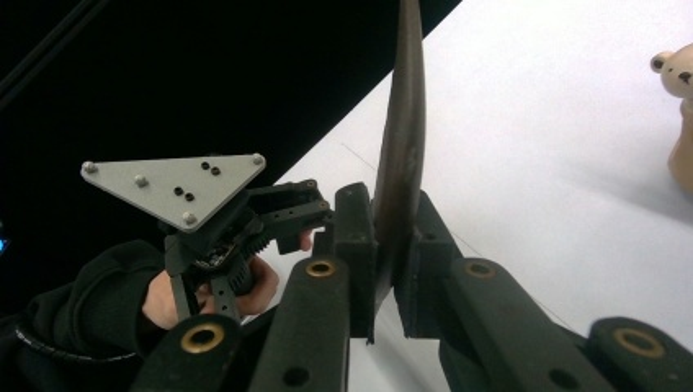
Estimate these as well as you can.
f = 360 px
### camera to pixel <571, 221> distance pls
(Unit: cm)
That's 24.8 centimeters.

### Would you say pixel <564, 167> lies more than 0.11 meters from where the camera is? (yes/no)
Yes

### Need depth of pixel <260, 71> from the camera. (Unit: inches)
43.0 inches or so.

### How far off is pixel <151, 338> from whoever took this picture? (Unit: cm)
30.5 centimeters, roughly.

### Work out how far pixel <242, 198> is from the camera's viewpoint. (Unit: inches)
Close to 8.1 inches.

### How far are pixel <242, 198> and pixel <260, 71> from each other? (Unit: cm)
About 98.7 centimeters.

